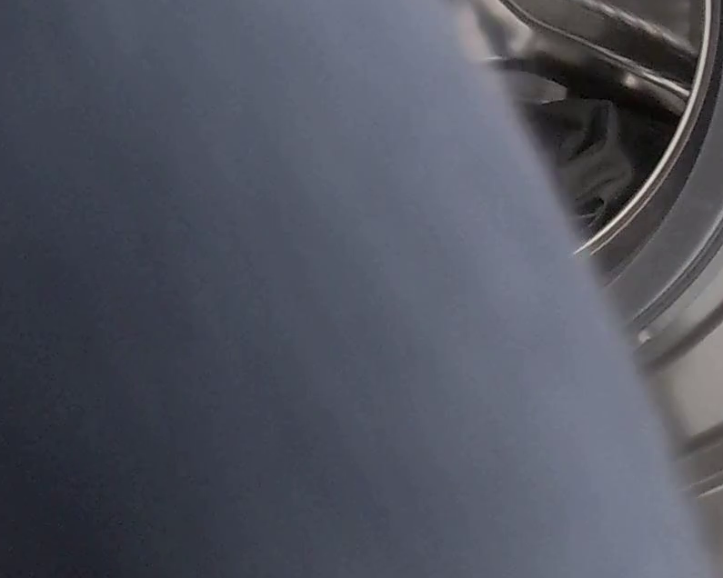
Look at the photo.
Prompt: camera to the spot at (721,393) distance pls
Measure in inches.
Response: around 5.4 in

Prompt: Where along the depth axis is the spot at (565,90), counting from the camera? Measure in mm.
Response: around 359 mm

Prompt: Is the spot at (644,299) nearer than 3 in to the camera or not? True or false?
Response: false

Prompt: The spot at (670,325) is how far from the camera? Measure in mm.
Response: around 137 mm

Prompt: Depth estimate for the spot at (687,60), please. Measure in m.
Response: around 0.307 m

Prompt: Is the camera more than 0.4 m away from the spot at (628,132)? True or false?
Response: false

